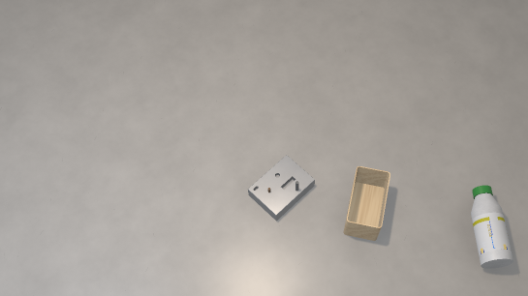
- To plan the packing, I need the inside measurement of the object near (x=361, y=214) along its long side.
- Approximately 9.3 cm
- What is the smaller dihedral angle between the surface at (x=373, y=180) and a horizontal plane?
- Approximately 89°
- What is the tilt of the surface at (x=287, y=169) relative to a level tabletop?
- Approximately 0°
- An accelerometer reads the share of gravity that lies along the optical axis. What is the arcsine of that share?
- Approximately 61°
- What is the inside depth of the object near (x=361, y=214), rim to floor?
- Approximately 5.4 cm
